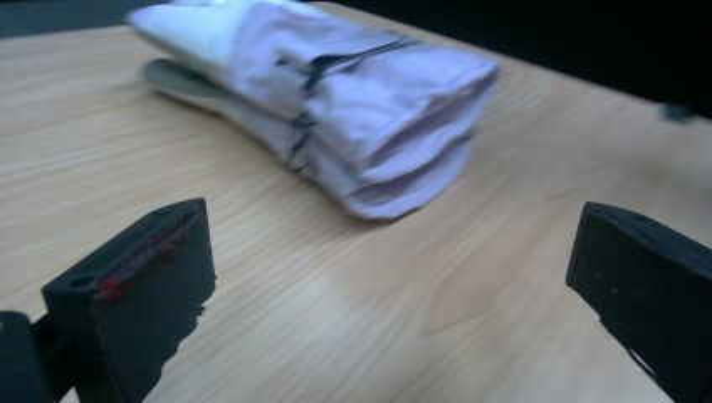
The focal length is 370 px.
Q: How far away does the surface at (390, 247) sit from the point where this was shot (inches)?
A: ~7.3 inches
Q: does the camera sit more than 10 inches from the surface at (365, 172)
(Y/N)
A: N
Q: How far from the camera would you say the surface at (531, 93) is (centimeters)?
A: ~36.6 centimeters
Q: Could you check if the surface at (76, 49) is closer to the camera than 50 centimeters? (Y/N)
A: Y
